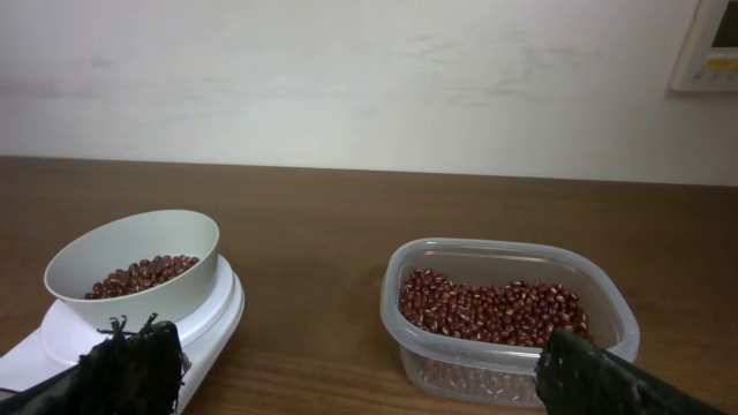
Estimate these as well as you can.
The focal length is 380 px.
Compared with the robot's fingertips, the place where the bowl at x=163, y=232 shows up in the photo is higher.
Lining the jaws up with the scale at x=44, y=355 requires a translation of 240 mm left and 144 mm down.
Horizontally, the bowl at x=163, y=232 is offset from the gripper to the left.
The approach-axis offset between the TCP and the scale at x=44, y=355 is 132 mm.
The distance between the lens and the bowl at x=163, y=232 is 341 mm.
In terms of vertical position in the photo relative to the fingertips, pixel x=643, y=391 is further down.
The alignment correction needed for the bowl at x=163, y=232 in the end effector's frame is 187 mm left and 92 mm down.
